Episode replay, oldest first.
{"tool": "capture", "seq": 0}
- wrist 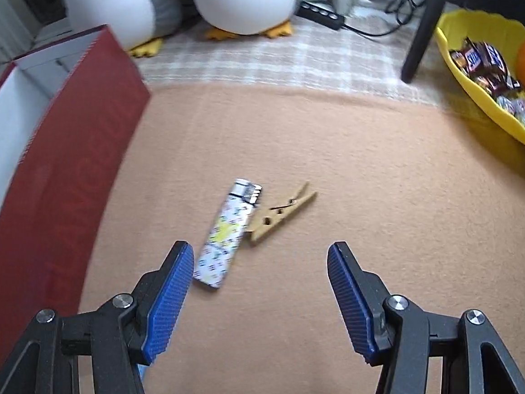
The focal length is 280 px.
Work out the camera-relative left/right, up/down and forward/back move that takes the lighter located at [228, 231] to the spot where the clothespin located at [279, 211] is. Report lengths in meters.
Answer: 0.037 metres right, 0.014 metres up, 0.001 metres forward
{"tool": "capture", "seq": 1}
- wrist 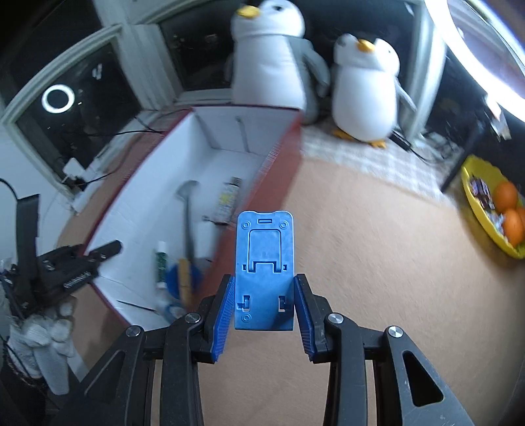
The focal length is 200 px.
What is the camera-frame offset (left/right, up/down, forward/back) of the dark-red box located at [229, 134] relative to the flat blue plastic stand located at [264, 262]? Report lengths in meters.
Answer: 0.059 metres left, 0.183 metres up, 0.199 metres forward
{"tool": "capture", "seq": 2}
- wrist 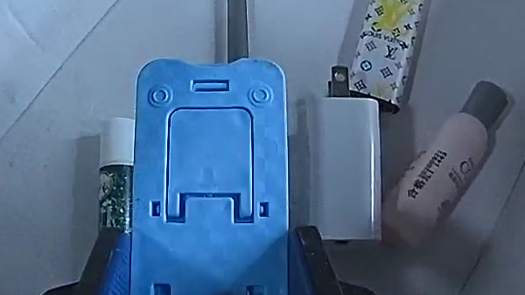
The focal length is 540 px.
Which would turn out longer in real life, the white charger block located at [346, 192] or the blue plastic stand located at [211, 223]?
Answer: the blue plastic stand
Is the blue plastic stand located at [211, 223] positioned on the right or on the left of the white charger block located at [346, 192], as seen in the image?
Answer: left
